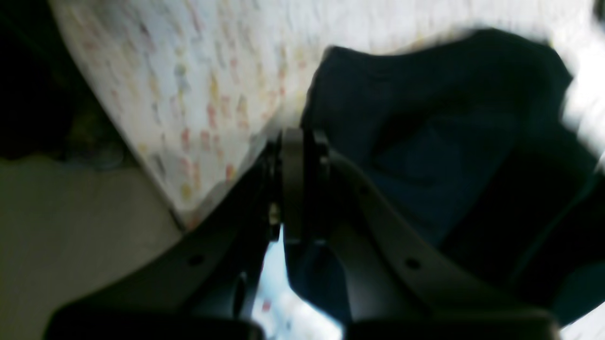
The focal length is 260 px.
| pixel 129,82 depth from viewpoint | 25.8 centimeters |
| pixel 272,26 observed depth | 27.5 centimeters |
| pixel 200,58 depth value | 26.6 centimeters |
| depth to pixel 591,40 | 29.2 centimeters |
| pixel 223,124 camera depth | 25.6 centimeters |
